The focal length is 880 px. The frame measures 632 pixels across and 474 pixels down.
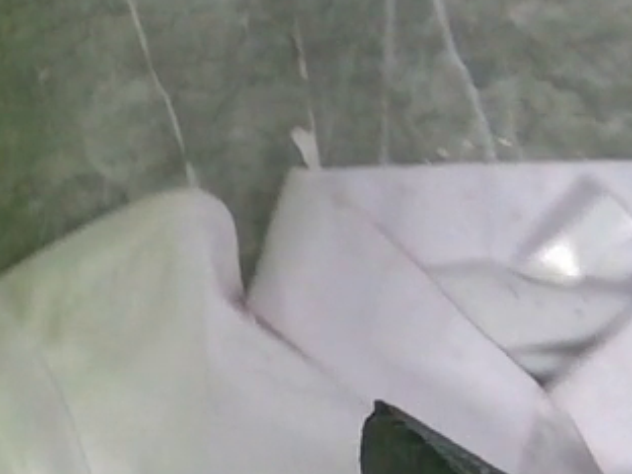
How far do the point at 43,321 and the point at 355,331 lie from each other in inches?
3.73

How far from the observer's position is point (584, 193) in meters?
0.31

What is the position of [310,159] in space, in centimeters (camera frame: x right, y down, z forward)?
(-0.3, -2.5, 29.3)

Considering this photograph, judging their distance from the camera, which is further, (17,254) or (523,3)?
(523,3)

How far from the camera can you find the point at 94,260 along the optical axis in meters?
0.27

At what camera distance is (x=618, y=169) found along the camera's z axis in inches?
12.27

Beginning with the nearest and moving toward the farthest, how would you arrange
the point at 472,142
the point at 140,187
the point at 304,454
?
the point at 304,454, the point at 140,187, the point at 472,142

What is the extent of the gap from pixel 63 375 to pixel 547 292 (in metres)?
0.16

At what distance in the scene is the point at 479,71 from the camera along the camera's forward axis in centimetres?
31.0

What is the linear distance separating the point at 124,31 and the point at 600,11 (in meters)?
0.16

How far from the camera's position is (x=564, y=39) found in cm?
31.8

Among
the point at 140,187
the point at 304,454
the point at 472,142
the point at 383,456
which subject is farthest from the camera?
the point at 472,142

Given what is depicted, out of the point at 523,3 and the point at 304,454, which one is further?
the point at 523,3

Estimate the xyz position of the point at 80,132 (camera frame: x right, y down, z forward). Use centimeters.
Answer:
(-7.7, -3.4, 28.0)

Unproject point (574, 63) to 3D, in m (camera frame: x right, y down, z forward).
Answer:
(0.084, -0.057, 0.317)

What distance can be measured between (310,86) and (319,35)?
0.02 m

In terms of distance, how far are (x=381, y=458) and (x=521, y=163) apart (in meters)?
0.19

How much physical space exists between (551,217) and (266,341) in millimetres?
109

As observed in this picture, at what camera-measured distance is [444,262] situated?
0.969ft

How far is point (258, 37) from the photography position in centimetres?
29.7

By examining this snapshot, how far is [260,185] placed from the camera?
0.946ft

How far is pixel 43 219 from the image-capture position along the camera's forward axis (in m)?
0.27

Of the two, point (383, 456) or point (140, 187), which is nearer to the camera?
point (383, 456)
